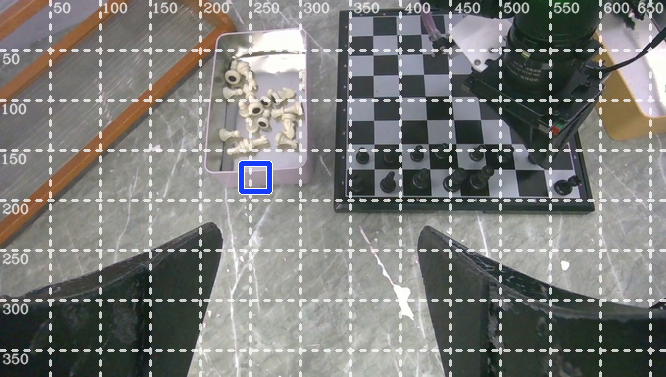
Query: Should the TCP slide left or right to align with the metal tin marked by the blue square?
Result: Left
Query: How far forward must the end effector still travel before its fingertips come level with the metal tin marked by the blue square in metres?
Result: 0.172 metres
